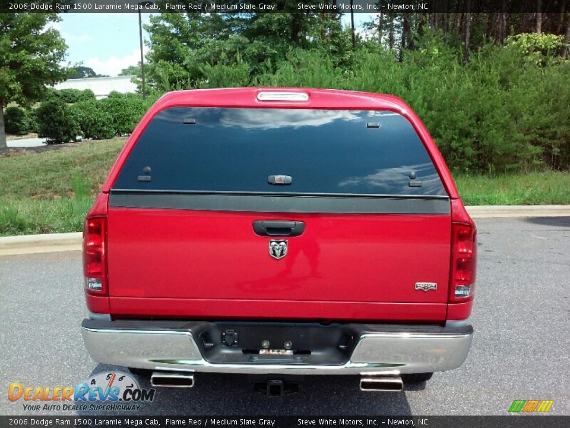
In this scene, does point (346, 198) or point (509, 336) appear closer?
point (346, 198)

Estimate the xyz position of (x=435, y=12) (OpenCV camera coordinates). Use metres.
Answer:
(10.93, -14.64, 40.78)

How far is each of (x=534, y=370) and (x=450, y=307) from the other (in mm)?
1781

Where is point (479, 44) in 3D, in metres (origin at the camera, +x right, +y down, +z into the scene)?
(15.68, -13.62, 45.28)

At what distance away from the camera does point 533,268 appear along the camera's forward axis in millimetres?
7316

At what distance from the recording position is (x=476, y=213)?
37.6 feet

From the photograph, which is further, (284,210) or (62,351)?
(62,351)

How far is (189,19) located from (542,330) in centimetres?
4144

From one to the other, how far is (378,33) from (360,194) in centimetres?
5290

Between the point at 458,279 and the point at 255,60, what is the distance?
62.4 feet

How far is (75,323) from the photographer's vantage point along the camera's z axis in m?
5.27

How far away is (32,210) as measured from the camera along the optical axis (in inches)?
392

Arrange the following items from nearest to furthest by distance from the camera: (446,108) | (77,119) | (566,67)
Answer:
(446,108) < (566,67) < (77,119)

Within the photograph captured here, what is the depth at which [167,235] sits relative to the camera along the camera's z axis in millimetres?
2908

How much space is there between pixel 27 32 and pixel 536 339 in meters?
24.9

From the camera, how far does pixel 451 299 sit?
2.96 meters

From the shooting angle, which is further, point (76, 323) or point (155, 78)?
point (155, 78)

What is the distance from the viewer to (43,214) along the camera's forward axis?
380 inches

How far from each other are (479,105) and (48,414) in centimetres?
1367

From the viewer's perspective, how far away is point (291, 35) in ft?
72.3

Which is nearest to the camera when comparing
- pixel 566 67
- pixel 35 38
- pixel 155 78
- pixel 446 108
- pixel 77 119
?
pixel 446 108

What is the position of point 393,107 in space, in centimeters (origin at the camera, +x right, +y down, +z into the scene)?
(63, -62, 324)

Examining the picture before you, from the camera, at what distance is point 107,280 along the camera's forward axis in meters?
2.95
